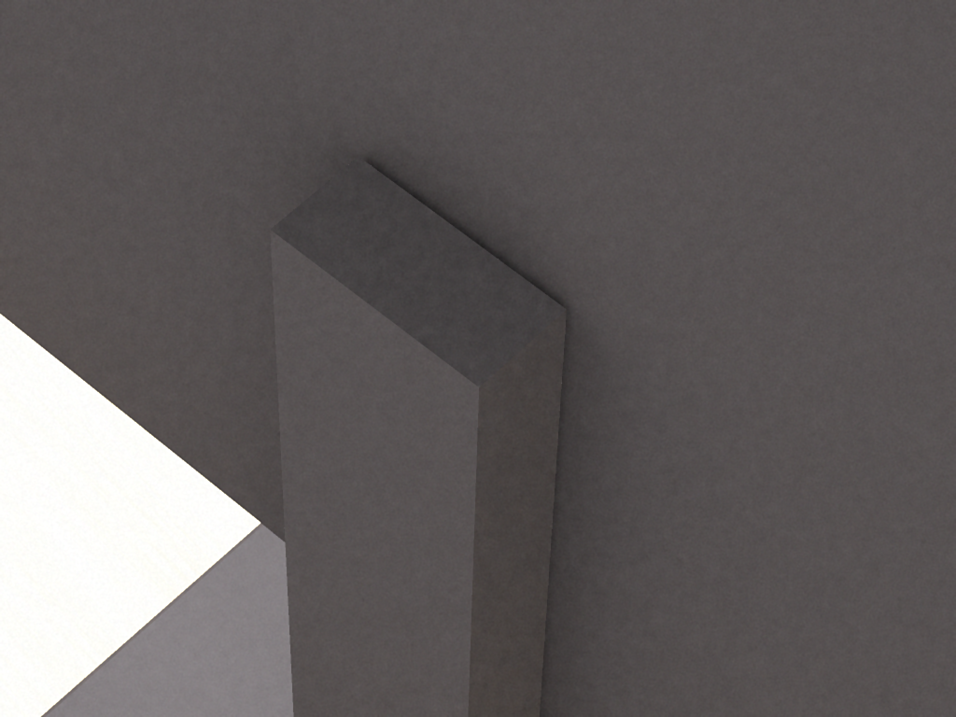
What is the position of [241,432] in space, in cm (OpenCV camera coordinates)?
(-5.6, 1.7, 82.4)

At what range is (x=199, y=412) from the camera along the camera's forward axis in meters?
0.834

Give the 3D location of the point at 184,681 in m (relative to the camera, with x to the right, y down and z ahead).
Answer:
(-0.078, 0.086, 0.934)

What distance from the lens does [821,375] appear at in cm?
62.5

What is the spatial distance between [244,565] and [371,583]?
0.204 meters

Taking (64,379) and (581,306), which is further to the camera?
(64,379)

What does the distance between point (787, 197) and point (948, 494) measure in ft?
0.210

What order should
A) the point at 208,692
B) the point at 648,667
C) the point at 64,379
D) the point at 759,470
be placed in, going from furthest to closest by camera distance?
the point at 64,379 > the point at 208,692 > the point at 648,667 > the point at 759,470

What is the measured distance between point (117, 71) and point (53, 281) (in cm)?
10.9

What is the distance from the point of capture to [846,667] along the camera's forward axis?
687 millimetres

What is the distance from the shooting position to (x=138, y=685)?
0.933 m

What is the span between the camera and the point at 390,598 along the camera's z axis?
75.3cm

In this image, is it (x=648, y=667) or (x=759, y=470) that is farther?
(x=648, y=667)

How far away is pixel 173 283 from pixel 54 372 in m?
0.213

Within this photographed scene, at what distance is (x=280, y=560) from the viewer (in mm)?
957

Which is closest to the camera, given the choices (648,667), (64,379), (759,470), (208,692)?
(759,470)

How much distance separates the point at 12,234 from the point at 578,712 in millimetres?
183

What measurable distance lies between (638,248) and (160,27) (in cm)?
13.3

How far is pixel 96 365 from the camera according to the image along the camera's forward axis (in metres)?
0.861

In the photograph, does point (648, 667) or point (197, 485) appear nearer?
point (648, 667)

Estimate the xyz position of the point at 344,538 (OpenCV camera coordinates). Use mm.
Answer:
(-29, 38, 751)

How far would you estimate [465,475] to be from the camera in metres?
0.690

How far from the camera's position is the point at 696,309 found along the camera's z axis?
642 mm
